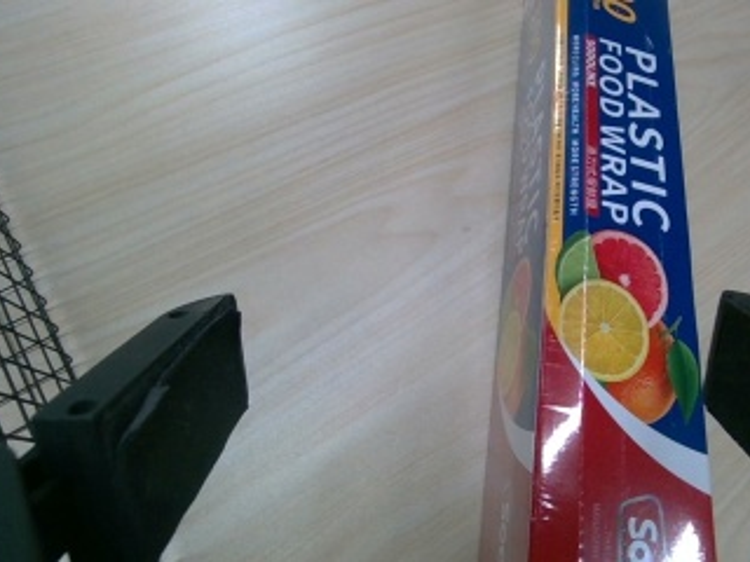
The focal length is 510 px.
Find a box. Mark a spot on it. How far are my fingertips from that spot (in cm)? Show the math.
Where the fingertips would meet: pixel (467, 315), depth ~ 11.4 cm
Box: pixel (598, 474), depth ~ 13.6 cm
Forward = object depth - fingertip depth = 13.6 - 11.4 = 2.2 cm
Right of the fingertips ~ 3.7 cm
Down from the fingertips ~ 4.4 cm
Distance = sqrt(forward**2 + right**2 + down**2) = sqrt(2.2**2 + 3.7**2 + 4.4**2) = 6.2 cm
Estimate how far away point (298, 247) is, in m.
0.210
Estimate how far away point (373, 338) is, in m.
0.199
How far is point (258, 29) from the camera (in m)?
0.252
